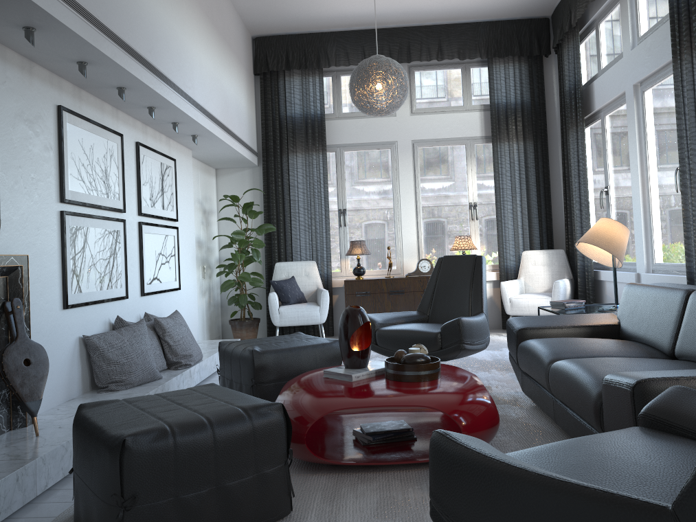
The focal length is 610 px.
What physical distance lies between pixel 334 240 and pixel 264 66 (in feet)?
6.67

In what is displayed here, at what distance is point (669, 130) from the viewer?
4.31 meters

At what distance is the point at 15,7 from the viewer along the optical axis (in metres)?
2.37

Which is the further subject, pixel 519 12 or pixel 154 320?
pixel 519 12

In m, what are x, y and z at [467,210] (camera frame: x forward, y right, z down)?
(6.60, 1.30, -0.55)

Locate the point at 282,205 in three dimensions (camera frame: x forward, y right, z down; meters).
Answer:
(6.57, -0.71, -0.60)

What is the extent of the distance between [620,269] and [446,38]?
2998 millimetres

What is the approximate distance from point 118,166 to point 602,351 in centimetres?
306

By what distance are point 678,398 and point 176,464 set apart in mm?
1388

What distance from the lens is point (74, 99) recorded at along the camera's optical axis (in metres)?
3.41

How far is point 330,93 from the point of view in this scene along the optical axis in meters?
6.67

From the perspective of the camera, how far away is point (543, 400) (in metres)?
2.96

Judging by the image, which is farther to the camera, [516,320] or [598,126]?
[598,126]

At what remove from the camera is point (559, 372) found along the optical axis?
2.58m

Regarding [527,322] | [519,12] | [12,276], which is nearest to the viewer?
[12,276]

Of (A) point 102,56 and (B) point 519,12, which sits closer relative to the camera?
(A) point 102,56

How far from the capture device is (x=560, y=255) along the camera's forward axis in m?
6.12

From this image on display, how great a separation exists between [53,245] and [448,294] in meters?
2.56

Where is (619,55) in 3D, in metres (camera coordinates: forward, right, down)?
(5.02, 2.27, -1.72)

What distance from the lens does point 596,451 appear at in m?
1.41

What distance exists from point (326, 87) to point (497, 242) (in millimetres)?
2524

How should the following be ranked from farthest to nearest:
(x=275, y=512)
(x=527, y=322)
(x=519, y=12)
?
(x=519, y=12)
(x=527, y=322)
(x=275, y=512)

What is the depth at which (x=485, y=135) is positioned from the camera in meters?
6.56
